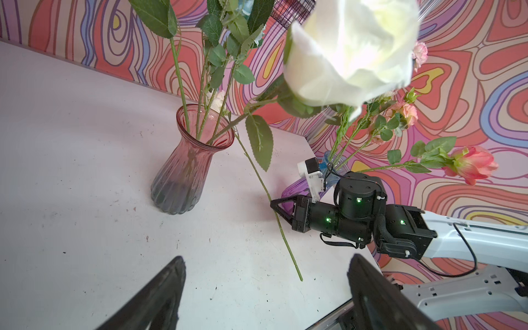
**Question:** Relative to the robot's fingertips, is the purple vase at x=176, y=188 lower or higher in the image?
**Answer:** In the image, the purple vase at x=176, y=188 appears higher than the robot's fingertips.

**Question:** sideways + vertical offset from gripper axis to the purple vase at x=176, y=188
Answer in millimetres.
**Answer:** To line the gripper up with the purple vase at x=176, y=188 in its own frame, it should move 167 mm left and 114 mm down.

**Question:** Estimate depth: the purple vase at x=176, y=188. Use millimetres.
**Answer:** The distance between the lens and the purple vase at x=176, y=188 is 355 mm.

